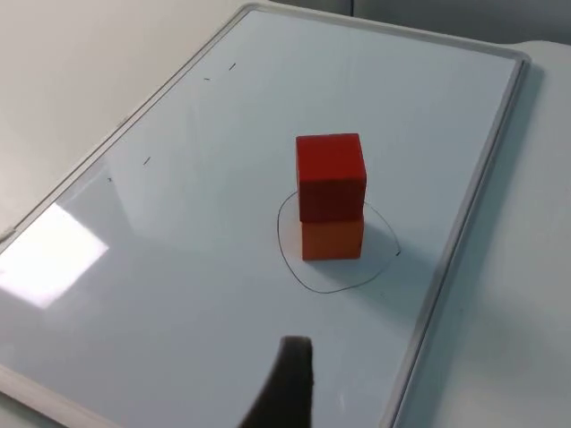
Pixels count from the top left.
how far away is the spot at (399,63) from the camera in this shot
~26.5 in
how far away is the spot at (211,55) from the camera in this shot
~28.0 in
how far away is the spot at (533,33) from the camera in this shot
~29.0 in
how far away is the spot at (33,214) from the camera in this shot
~21.1 in
